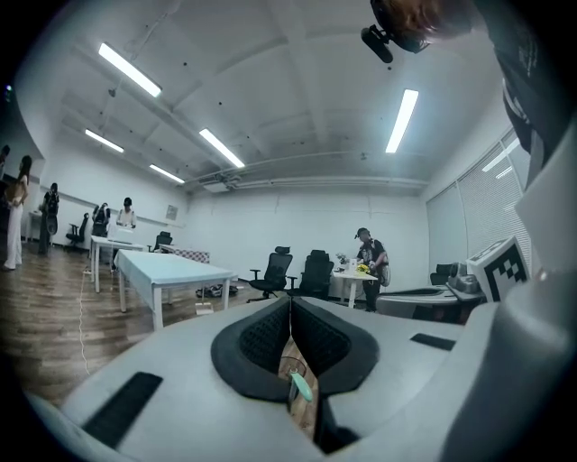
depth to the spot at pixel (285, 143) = 316 centimetres
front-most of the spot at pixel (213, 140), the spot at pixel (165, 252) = the spot at pixel (213, 140)
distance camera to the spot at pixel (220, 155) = 335 centimetres
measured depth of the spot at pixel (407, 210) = 272 centimetres
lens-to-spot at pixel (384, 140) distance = 255 centimetres
